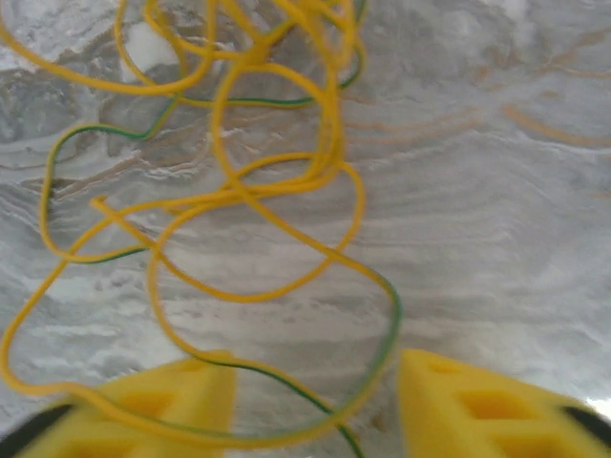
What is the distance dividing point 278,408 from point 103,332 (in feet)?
0.193

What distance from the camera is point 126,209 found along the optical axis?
0.114 metres

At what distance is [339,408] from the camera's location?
9.9 centimetres

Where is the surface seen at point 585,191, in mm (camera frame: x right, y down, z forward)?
(66, -9, 89)

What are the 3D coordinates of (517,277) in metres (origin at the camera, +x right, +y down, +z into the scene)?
(0.051, 0.012, 0.091)

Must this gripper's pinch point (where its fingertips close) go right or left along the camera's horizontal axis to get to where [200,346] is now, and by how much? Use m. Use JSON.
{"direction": "left", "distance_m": 0.033}

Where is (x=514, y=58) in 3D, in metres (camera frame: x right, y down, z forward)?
(0.051, -0.043, 0.093)

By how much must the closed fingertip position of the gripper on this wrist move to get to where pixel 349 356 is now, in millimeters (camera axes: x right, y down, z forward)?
(9, -1, 6)

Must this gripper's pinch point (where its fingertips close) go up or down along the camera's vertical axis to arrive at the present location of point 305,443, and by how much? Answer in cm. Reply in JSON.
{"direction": "down", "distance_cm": 2.3}

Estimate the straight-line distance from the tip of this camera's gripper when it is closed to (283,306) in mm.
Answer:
19

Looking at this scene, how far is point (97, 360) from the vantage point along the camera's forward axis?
0.115m

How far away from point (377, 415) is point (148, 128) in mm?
105

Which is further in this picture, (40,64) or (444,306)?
(40,64)

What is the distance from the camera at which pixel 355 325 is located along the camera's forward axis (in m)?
0.099

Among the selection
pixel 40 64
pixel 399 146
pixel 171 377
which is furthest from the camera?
pixel 40 64

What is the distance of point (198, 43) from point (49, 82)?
0.054 m

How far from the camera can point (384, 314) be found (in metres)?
0.098

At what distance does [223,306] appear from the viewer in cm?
10.7

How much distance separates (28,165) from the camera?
0.123 metres

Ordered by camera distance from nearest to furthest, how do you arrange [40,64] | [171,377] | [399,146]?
[171,377], [399,146], [40,64]

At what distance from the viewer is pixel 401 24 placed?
0.326 feet

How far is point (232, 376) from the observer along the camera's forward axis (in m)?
0.094

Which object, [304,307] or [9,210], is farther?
[9,210]

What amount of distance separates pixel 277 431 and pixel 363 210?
0.065m

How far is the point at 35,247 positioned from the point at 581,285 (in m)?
0.158

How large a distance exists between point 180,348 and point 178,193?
4.6 cm
